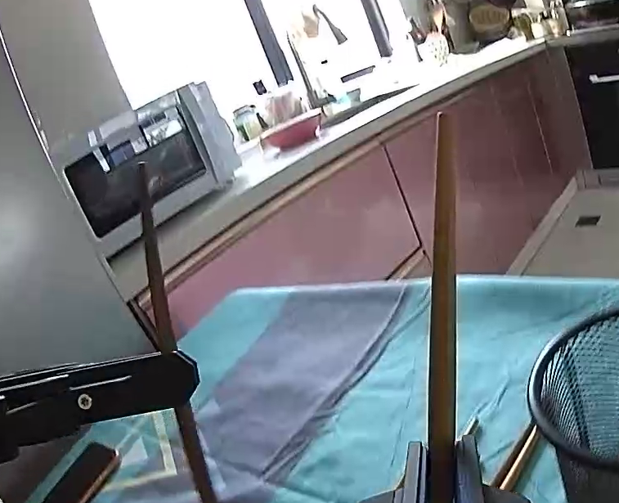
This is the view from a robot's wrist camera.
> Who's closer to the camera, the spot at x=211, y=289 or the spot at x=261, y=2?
The spot at x=211, y=289, it seems.
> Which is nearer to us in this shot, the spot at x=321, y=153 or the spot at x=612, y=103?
The spot at x=321, y=153 is nearer the lens.
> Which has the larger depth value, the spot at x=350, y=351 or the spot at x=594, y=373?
The more distant is the spot at x=350, y=351.
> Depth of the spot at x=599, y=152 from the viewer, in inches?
Approximately 82.1 inches.
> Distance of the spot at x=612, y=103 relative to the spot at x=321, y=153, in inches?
Close to 64.1 inches.
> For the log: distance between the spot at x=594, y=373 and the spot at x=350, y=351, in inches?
Around 10.2 inches, point to point.
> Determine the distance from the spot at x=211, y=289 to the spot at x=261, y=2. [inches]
Around 56.1 inches.
